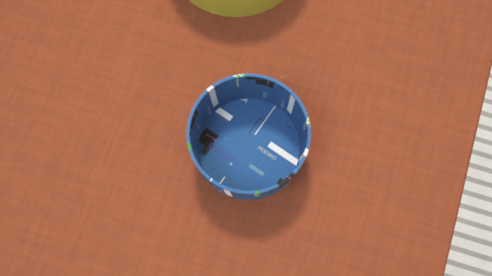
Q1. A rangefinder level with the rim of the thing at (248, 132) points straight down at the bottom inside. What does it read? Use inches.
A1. 1.7

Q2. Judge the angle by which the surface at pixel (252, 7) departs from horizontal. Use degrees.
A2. 90

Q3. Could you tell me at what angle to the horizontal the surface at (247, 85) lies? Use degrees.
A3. 88

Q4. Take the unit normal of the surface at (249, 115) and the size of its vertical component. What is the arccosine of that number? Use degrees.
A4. 0

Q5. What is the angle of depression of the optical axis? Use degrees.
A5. 76

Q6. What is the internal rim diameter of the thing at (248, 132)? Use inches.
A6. 3.1

